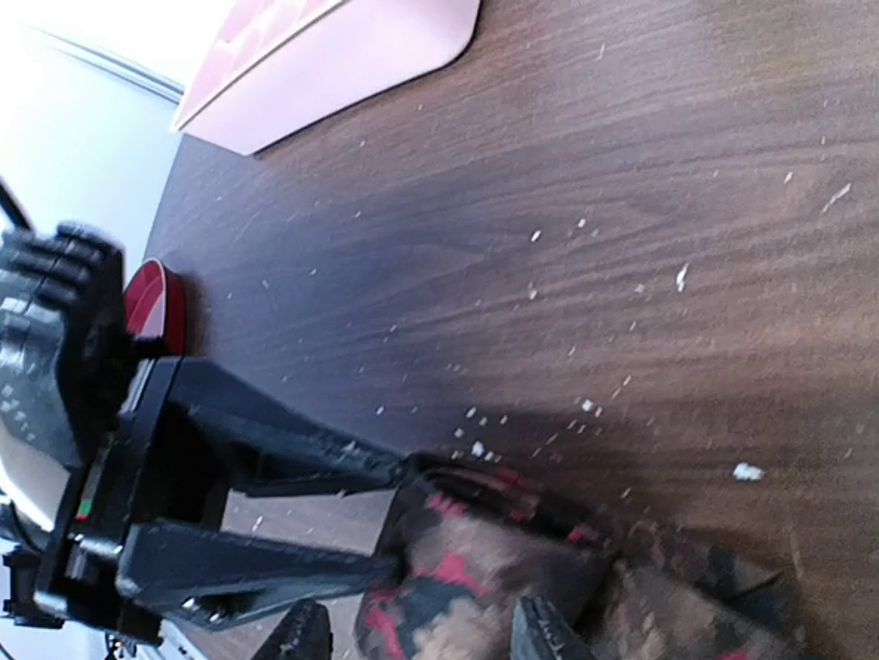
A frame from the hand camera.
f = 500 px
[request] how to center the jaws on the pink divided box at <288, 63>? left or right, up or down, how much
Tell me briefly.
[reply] 8.1 centimetres left and 14.7 centimetres up.
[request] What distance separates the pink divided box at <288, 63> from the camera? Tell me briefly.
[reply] Its depth is about 28.1 centimetres.
